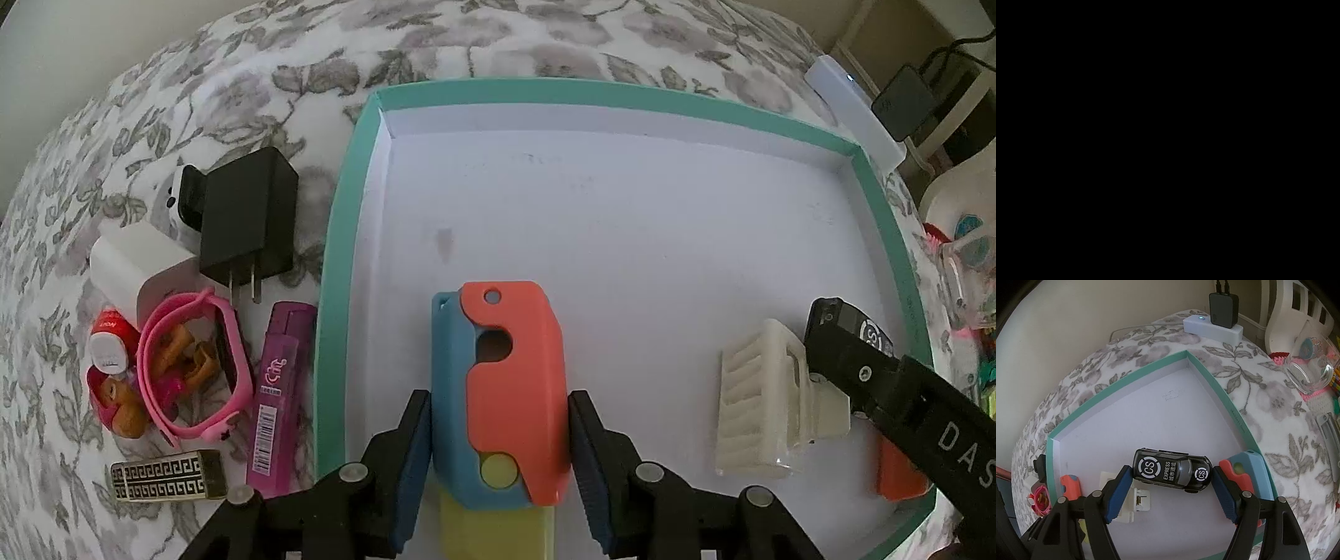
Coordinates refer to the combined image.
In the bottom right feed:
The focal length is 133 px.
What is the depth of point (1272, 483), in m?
0.08
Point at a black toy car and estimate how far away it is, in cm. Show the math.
Pixel: (1172, 472)
Opposite edges: (1169, 487), (1174, 451)
Span in the image = sqrt((1174 - 1169)^2 + (487 - 451)^2) = 36 px
Real span: about 3.0 cm
Depth = focal length * real span / span in the image = 133 * 3.0 / 36 = 11.1 cm
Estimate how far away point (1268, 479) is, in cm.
8.3
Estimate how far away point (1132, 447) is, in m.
0.16
